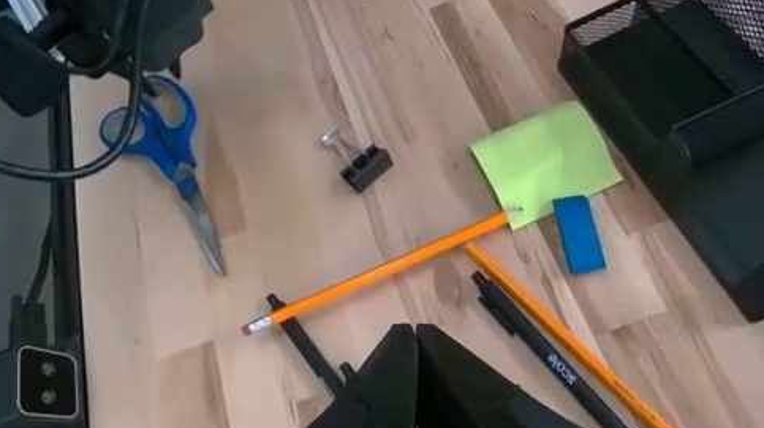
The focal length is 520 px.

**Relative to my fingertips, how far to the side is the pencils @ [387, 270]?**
0.2 cm left.

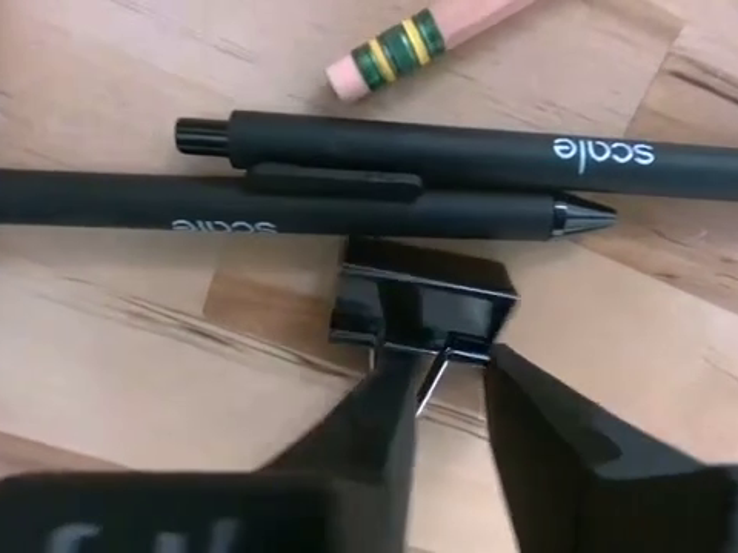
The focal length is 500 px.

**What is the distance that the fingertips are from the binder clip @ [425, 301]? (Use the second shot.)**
2.1 cm.

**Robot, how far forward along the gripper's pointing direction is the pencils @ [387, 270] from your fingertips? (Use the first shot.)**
19.8 cm.

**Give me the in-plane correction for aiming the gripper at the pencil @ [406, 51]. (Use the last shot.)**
1.1 cm left and 6.2 cm up.

